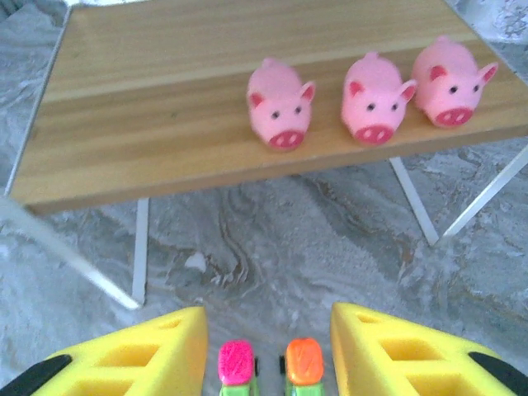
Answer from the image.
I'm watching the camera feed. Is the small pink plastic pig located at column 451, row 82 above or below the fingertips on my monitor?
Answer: In the camera image, the small pink plastic pig located at column 451, row 82 is above the fingertips.
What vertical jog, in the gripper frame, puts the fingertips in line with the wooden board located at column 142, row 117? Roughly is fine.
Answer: Should be 35 millimetres up.
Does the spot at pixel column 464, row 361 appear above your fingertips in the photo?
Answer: No.
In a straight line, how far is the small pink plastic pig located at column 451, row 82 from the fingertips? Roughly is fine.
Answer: 143 millimetres.
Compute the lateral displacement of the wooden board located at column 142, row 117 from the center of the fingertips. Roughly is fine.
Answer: Roughly 72 millimetres left for the wooden board located at column 142, row 117.
